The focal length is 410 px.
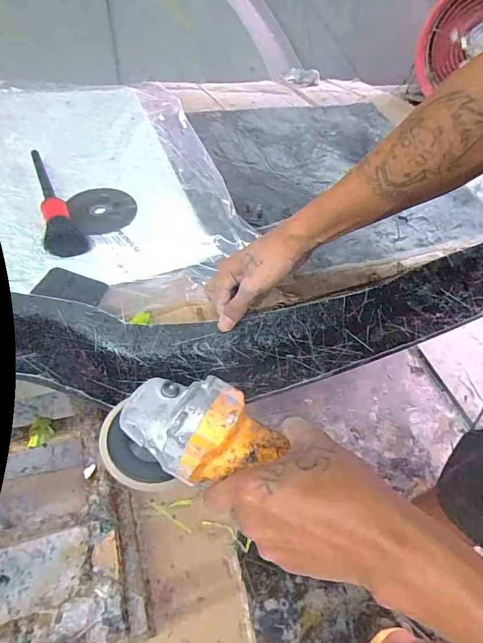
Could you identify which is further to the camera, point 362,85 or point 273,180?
point 362,85

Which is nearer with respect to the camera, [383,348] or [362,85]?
[383,348]

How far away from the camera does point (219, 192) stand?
0.62 metres

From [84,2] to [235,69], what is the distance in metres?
0.51

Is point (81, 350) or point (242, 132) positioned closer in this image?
point (81, 350)

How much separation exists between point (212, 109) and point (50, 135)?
0.32m

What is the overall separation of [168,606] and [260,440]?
32.27 inches

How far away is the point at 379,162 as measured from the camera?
0.35m

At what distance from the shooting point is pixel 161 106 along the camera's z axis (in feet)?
2.50

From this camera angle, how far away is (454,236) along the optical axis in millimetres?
655

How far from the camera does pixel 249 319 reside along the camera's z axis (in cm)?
48.9

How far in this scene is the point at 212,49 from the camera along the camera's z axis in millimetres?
1395

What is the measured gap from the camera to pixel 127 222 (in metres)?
0.57

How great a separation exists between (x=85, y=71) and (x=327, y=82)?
0.86 meters

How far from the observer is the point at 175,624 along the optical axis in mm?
883

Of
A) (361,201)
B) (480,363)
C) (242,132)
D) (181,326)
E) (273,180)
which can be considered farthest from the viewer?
(480,363)

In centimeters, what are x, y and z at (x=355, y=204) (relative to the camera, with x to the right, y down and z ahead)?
(10.4, -10.6, 37.6)

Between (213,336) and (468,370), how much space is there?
1.31 meters

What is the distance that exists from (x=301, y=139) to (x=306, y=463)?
71.2cm

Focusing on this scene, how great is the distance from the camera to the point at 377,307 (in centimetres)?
53.8

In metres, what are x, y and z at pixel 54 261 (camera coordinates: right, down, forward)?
(-0.232, -0.075, 0.511)

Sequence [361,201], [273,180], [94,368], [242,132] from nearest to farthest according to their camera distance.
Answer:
[361,201], [94,368], [273,180], [242,132]

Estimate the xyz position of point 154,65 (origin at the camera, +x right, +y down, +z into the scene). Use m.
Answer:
(-0.298, -0.877, 1.413)
